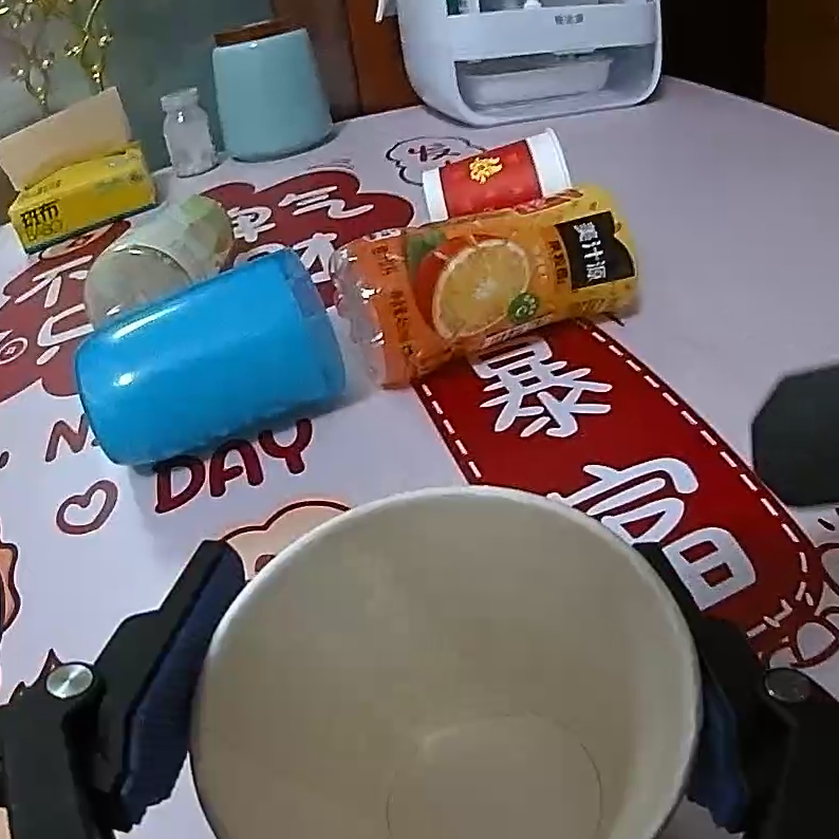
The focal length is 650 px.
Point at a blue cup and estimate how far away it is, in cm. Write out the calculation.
Location: (240, 351)
Edges: (179, 290), (233, 436)
Apparent size = √((233 - 179)² + (436 - 290)²) = 156 px
Physical size ≈ 6.2 cm
Distance from the camera = focal length × physical size / apparent size = 650 × 6.2 / 156 = 25.8 cm
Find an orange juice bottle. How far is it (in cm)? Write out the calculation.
Location: (433, 294)
Edges: (465, 217), (508, 341)
Apparent size = √((508 - 465)² + (341 - 217)²) = 131 px
Physical size ≈ 5.5 cm
Distance from the camera = focal length × physical size / apparent size = 650 × 5.5 / 131 = 27.3 cm
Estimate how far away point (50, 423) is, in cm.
29.2
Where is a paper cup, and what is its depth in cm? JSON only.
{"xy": [451, 698], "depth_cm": 11.0}
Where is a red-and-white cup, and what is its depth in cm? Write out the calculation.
Location: (527, 169)
Edges: (426, 203), (563, 157)
Apparent size = √((563 - 426)² + (203 - 157)²) = 145 px
Physical size ≈ 7.7 cm
Distance from the camera = focal length × physical size / apparent size = 650 × 7.7 / 145 = 34.5 cm
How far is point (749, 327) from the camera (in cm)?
28.6
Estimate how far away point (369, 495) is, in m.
0.23
